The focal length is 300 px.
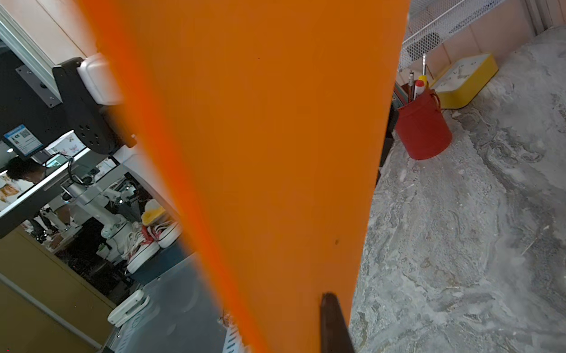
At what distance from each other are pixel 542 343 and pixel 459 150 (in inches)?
12.59

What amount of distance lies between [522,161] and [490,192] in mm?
68

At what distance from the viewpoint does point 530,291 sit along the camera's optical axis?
0.300 metres

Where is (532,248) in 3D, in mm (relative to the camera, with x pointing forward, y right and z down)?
(323, 288, 77)

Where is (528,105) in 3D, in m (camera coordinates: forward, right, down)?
(0.472, 0.434, -0.116)

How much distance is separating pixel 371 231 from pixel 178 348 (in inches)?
17.42

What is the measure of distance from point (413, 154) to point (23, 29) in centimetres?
88.1

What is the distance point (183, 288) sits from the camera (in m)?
0.844

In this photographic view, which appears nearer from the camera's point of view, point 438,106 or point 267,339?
point 267,339

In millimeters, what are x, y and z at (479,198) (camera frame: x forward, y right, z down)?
(417, 290, 31)

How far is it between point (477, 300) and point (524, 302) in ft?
0.150

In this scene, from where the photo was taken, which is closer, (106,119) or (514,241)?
(514,241)

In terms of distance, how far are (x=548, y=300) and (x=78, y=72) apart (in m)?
0.560

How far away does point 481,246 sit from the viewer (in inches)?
14.47

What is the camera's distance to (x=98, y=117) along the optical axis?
417 mm

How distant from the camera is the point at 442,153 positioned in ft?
1.768

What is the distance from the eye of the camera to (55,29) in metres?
0.710

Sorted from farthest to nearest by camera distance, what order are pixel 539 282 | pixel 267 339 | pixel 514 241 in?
1. pixel 514 241
2. pixel 539 282
3. pixel 267 339

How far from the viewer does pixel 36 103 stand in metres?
0.857

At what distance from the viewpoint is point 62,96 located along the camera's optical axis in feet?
1.349

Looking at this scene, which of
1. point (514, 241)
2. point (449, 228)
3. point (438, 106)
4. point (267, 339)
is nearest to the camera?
point (267, 339)

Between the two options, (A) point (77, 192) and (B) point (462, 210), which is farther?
(A) point (77, 192)

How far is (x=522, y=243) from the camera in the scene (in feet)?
1.100
